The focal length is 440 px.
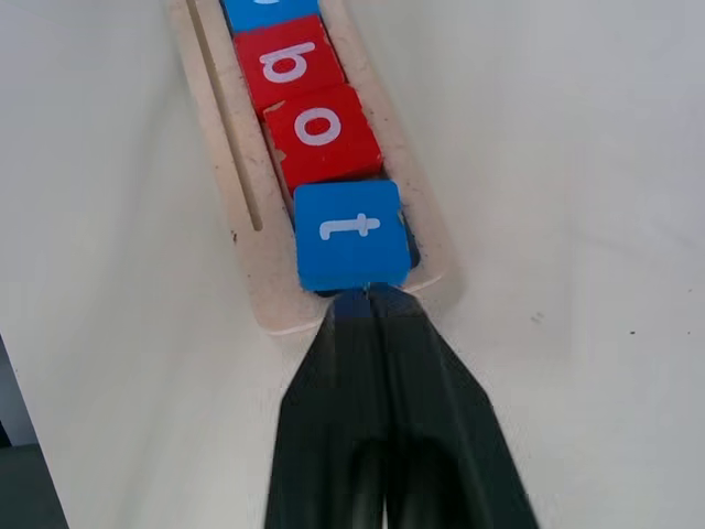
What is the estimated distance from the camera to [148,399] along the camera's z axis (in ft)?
0.44

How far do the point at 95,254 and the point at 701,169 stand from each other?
21.2 centimetres

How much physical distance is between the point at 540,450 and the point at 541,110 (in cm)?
11.6

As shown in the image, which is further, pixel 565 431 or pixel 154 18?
pixel 154 18

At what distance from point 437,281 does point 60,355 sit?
12.3 centimetres

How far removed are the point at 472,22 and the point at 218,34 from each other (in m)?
0.10

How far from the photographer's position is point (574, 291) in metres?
0.14

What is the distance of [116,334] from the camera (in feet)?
0.46

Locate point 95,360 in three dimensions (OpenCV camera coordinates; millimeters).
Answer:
(-81, 31, 138)

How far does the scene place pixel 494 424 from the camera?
0.210ft

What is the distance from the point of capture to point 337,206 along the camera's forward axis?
121 mm

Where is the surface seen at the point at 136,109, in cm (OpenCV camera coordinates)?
(-8.0, -5.9, 16.5)

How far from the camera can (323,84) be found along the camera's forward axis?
0.14 meters

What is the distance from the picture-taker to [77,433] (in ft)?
0.43

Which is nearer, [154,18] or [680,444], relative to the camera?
[680,444]

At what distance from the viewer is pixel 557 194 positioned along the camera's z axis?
14.7cm

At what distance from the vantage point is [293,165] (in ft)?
0.42

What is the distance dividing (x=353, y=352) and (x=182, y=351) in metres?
0.09

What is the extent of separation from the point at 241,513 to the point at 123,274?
0.280 ft

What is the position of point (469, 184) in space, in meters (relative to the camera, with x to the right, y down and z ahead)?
(0.042, -0.027, 0.147)
